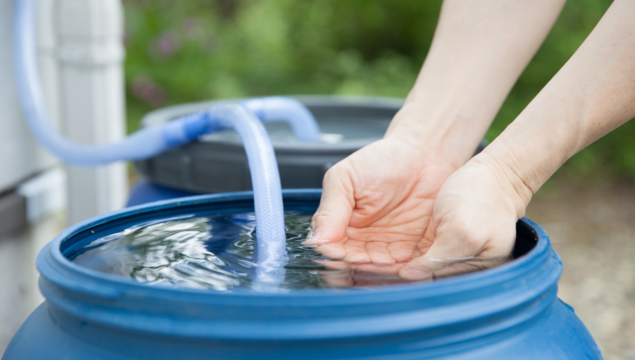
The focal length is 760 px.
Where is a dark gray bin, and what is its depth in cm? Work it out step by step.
Position in the image: (291, 154)
Opposite edges: (138, 169), (484, 144)
Size in the image = sqrt((484 - 138)^2 + (169 - 144)^2) = 347 px
Physical size ≈ 47.0 cm
Depth = focal length * physical size / size in the image = 760 * 47.0 / 347 = 102.9 cm
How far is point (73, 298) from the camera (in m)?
0.62
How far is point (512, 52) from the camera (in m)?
0.90
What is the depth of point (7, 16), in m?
1.19
